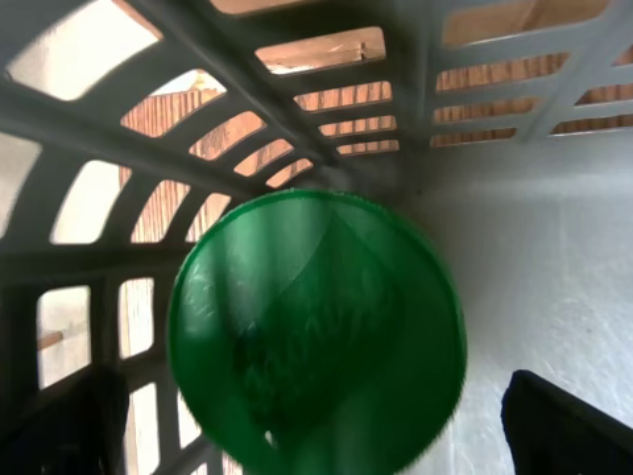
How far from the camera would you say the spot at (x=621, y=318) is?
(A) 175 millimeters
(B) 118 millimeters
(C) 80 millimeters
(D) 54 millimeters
(A)
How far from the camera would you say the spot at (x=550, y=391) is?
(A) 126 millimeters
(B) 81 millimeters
(B)
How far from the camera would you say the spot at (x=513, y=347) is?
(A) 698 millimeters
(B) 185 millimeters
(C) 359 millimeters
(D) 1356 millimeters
(B)
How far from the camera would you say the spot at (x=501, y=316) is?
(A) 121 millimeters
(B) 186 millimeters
(B)
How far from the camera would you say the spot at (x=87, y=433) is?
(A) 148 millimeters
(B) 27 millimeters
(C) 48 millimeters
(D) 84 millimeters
(D)
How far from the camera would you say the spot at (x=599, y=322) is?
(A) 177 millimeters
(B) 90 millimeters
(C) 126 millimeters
(A)
